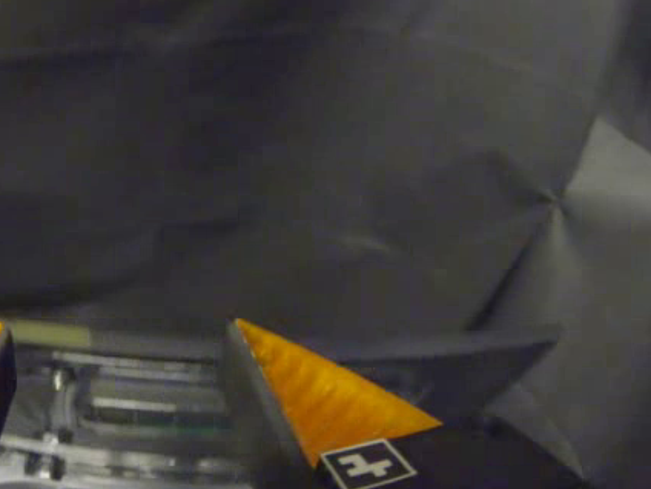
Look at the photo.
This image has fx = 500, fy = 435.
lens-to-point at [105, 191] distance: 64.1 cm
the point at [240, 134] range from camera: 62.2 cm
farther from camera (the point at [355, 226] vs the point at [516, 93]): The point at [355, 226]
